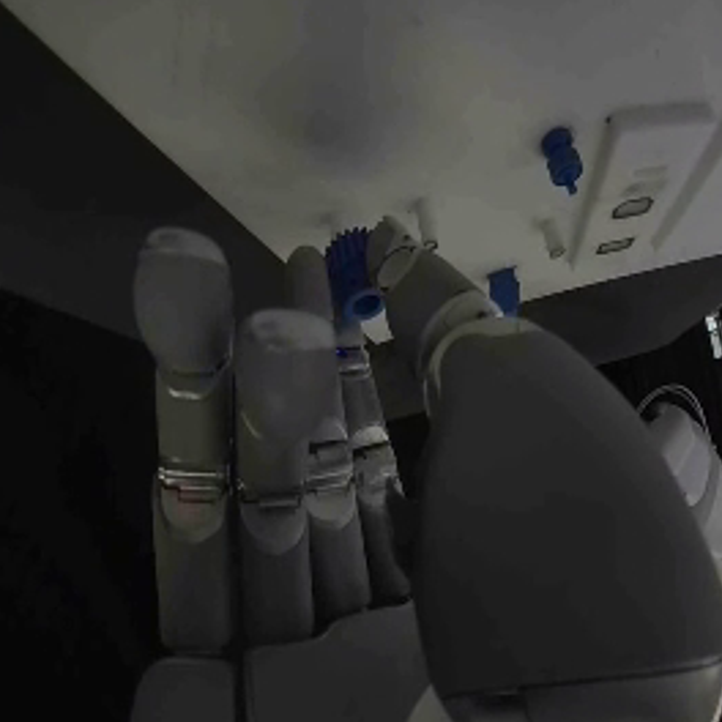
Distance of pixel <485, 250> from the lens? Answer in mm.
I'd say 203 millimetres.
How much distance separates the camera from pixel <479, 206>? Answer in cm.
It's roughly 16.7 centimetres from the lens.
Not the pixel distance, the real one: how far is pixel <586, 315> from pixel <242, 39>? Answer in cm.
Straight line: 36.5 centimetres.
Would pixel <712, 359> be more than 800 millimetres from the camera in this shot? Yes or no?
yes
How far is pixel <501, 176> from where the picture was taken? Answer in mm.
Looks like 148 millimetres.
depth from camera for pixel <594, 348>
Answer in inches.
It's about 18.2 inches away.
